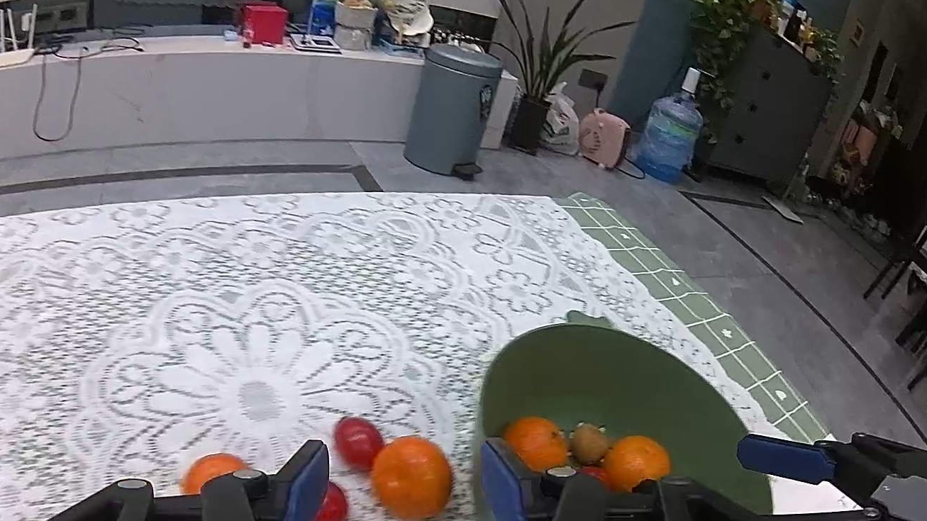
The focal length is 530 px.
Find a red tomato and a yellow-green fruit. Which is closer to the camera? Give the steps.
Red tomato: at (359, 441), depth ≈ 30.8 cm
Yellow-green fruit: at (587, 441), depth ≈ 34.5 cm
Compare the depths: 30.8 < 34.5
Closer: red tomato
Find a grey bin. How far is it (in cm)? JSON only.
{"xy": [457, 80], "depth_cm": 151.5}
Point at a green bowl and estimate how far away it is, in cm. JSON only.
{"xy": [576, 371], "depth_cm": 35.1}
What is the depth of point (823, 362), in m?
1.41
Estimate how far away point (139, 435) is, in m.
0.30
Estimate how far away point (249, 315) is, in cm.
40.3
